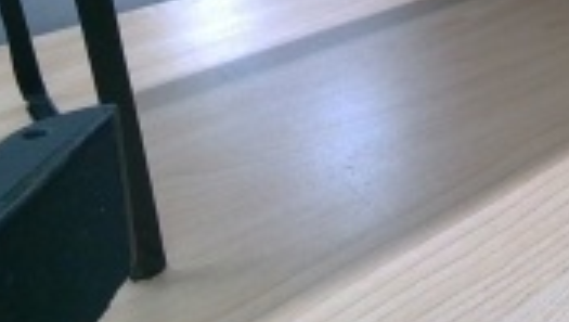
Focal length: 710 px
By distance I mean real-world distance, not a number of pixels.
Question: how far is it the spot at <34, 157> to the spot at <297, 274>
Answer: roughly 321 mm

Question: The spot at <34, 157> is how far from the camera?
Answer: 79 mm.

Question: Depth-wise, the spot at <352, 89> or the spot at <66, 190>: which comes first?
Answer: Closer: the spot at <66, 190>

Question: Say which is nearer to the lens: the spot at <534, 21> or the spot at <508, 115>.
Answer: The spot at <508, 115> sits closer.

Question: Measure the straight-line distance from the spot at <508, 115> to the spot at <534, 21>.
Answer: 182 mm or so.

Question: Straight-line distance, the spot at <66, 190> to the spot at <352, 89>?
Answer: Just about 488 mm.

